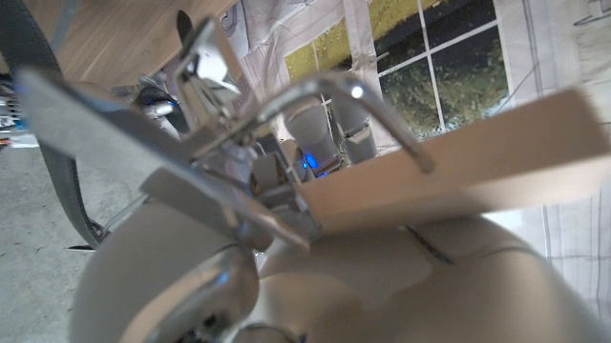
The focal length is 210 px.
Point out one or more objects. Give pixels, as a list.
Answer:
- metal hook [355,97]

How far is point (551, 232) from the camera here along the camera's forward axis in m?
0.324

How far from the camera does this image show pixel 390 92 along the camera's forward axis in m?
0.350

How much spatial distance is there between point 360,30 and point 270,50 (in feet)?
0.738

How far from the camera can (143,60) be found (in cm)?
63.5

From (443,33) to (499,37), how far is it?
63mm

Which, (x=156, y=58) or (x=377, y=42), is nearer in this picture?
(x=377, y=42)

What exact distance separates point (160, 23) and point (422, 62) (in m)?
0.570

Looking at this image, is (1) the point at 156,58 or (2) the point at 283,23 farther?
(1) the point at 156,58

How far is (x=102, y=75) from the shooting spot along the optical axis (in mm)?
647

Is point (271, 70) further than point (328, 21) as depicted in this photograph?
Yes

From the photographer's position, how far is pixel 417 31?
0.317 meters

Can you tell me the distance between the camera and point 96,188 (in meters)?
0.691

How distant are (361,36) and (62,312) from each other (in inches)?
39.47

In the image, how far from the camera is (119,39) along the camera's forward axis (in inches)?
20.27

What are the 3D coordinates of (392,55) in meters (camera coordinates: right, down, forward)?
(0.148, -0.180, 0.342)

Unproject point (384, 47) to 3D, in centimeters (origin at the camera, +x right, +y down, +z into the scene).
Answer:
(13.7, -19.7, 35.0)

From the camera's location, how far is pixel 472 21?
278 millimetres
